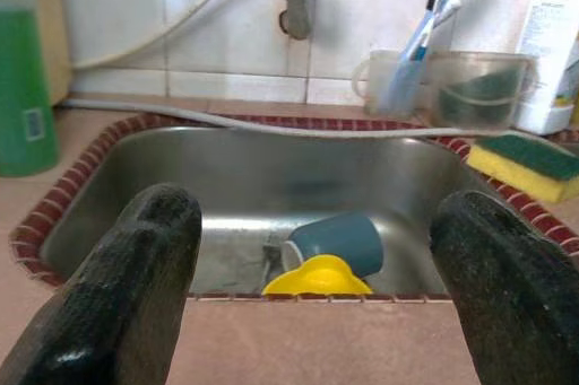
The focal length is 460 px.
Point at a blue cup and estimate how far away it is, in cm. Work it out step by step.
Location: (336, 243)
Endpoints: (298, 227), (384, 253)
Apparent span = sqrt((384 - 298)^2 + (253 - 227)^2) = 90 px
Actual span ≈ 9.7 cm
Depth = focal length * actual span / apparent span = 460 * 9.7 / 90 = 49.6 cm
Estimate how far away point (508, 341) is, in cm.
7.2
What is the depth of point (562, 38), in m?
0.52
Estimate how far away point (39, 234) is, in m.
0.31
